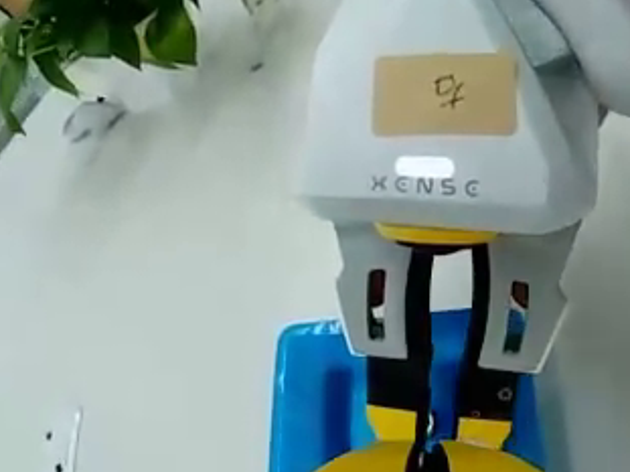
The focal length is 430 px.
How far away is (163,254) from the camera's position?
0.364 metres

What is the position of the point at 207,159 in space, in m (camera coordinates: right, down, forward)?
(-0.112, -0.077, 0.426)

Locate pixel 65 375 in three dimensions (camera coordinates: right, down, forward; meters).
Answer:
(-0.232, 0.117, 0.324)

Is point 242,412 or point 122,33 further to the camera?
point 122,33

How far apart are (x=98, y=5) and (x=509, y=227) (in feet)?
1.518

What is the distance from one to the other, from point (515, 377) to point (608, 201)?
0.192m

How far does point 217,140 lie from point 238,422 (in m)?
0.291

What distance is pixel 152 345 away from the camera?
0.309 m

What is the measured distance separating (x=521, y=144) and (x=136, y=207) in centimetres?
42.1

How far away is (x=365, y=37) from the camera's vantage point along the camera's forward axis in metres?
0.078

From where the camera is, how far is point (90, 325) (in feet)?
1.138

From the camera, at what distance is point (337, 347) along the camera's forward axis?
0.730 ft

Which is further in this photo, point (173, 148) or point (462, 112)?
point (173, 148)

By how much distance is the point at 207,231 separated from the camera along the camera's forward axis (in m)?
0.360

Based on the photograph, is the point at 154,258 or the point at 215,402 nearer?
the point at 215,402

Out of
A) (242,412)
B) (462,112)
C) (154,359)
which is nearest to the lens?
(462,112)

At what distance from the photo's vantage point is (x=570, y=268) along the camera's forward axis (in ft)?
0.765

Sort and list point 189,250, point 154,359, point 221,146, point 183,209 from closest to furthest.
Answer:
point 154,359, point 189,250, point 183,209, point 221,146

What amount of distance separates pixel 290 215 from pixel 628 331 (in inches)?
10.06

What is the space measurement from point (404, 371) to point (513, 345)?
42 mm

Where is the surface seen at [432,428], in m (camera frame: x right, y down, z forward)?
(0.058, 0.103, 0.205)

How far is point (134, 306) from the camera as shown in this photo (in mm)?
339

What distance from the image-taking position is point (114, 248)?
0.396 m
